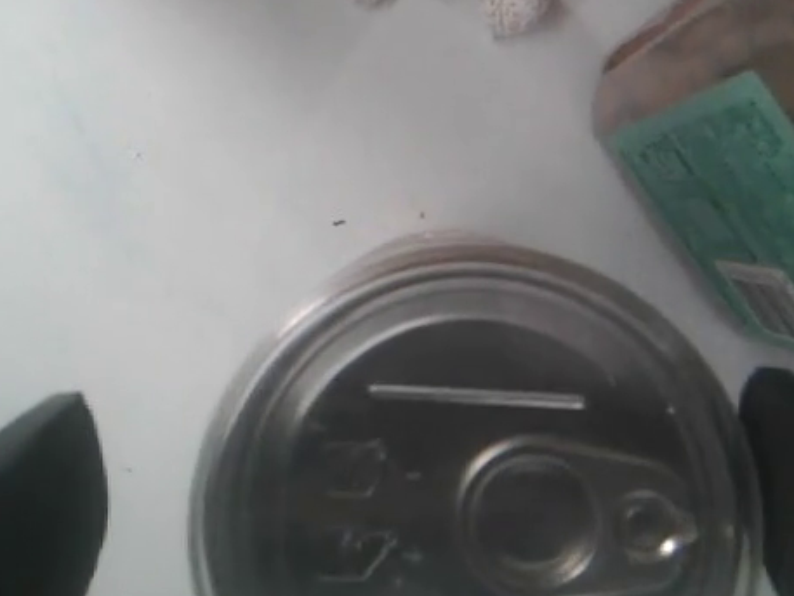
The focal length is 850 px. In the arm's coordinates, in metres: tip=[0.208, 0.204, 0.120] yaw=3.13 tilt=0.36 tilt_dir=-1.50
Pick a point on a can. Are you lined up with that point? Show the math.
Can: pixel (476, 497)
Going straight down, the gripper lands at: (398, 459)
Offset right in the image: about 0.010 m
Offset up in the image: about 0.000 m
Image right, in the arm's axes = (cos(yaw), sin(yaw)) = (cos(3.13), sin(3.13)) = (-1.000, 0.012)
Image up, in the arm's axes = (-sin(yaw), cos(yaw)) = (-0.012, -1.000)
Move = offset right * image right + offset up * image up = 0.010 * (-1.000, 0.012) + 0.000 * (-0.012, -1.000) = (-0.010, 0.000) m
Goal = tip + move = (0.208, 0.204) + (-0.010, 0.000) = (0.198, 0.204) m
Distance to move = sqrt((-0.010)^2 + 0.000^2) = 0.010 m
Lined up (within 0.02 m)? 0.010 < 0.02, so yes
